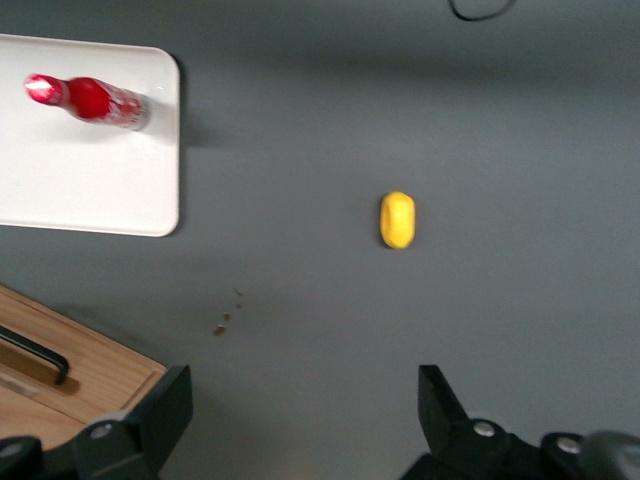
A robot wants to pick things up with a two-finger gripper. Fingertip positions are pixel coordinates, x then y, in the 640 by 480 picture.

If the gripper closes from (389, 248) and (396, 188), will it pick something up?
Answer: Yes

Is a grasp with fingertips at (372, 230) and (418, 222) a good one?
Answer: Yes

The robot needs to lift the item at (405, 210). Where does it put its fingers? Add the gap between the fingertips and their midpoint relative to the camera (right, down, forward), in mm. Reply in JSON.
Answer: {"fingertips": [[375, 218], [416, 219]], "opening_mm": 61, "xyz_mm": [106, -31, 572]}

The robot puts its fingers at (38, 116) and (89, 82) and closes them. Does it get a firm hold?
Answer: Yes

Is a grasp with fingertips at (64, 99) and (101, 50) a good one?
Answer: No

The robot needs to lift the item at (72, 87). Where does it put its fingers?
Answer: [[57, 123], [69, 66]]

